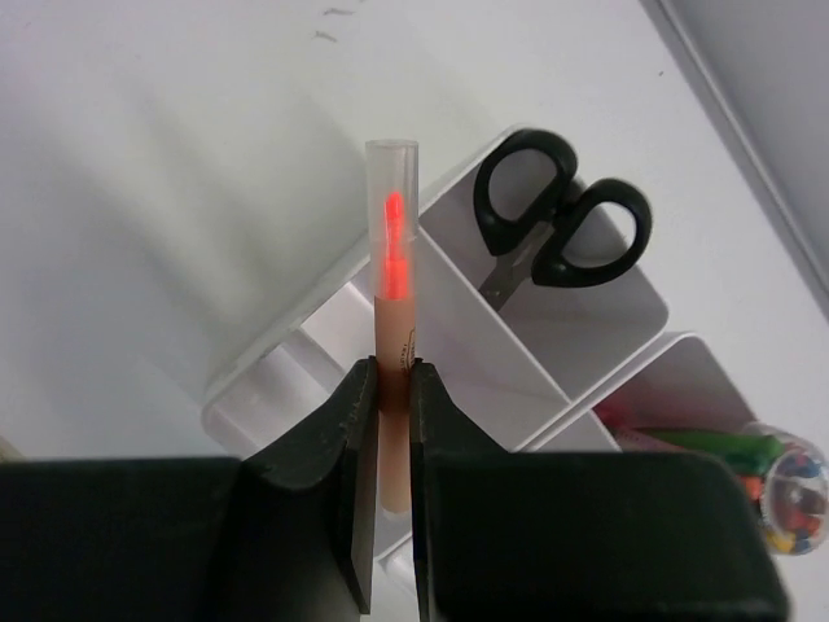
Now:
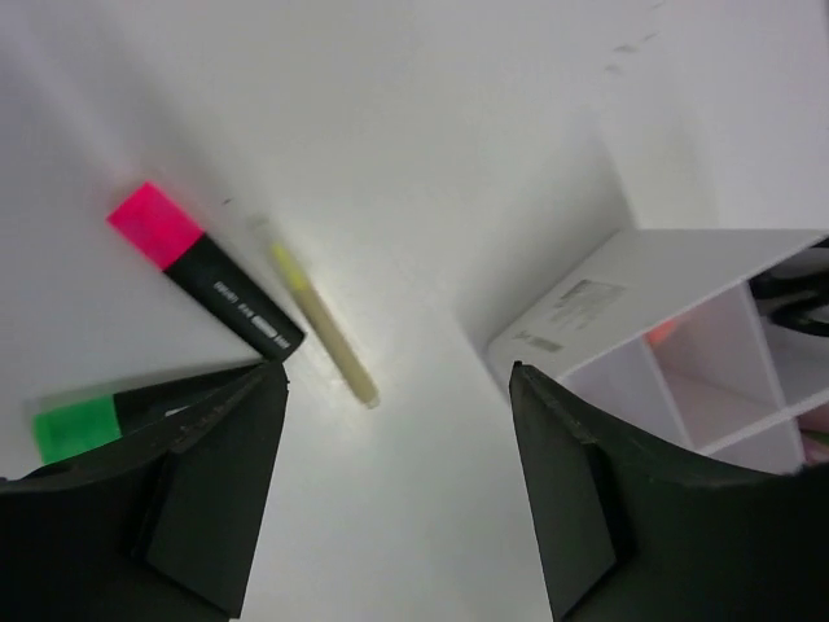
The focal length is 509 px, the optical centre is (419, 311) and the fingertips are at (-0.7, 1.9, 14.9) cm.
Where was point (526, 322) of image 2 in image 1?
[243, 352]
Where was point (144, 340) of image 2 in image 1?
out of view
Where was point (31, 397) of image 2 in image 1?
out of view
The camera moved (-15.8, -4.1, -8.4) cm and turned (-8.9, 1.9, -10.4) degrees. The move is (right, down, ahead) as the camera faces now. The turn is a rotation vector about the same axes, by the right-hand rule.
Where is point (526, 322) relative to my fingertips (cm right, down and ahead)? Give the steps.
Match in image 1: (243, 352)
Lens distortion: small
Corrected for the turn = (243, 352) rotated by (8.9, -1.9, 10.4) degrees = (226, 239)
Disparity in x = 226 − 526 = -300 px
Pixels from centre = 226 − 419 = -193 px
Depth = (focal length × move right − pixels from centre × move ahead) ÷ disparity = (509 × (-15.8) − (-193) × (-8.4)) ÷ (-300) = (-8042.2 − 1621.2) ÷ (-300) = -9663.4 ÷ (-300) = 32.2 cm
Right of the camera = (x − centre x) × depth ÷ focal length = (526 − 419) × 32.2 ÷ 509 = 6.8 cm
Down from the camera = (y − centre y) × depth ÷ focal length = (322 − 311) × 32.2 ÷ 509 = 0.7 cm
From the fingertips = (right, down, depth) − fingertips = (6.8, 0.7, 32.2) − (-0.7, 1.9, 14.9) = (7.5, -1.2, 17.3) cm
Between the fingers? no
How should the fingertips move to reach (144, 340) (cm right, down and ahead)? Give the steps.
Match in image 1: out of view, so can't triangulate
Depth ≈ 24.3 cm
Right of the camera ≈ -13.3 cm
Down from the camera ≈ 1.4 cm
From the fingertips = (right, down, depth) − fingertips = (-13.3, 1.4, 24.3) − (-0.7, 1.9, 14.9) = (-12.6, -0.5, 9.4) cm
Between the fingers? no
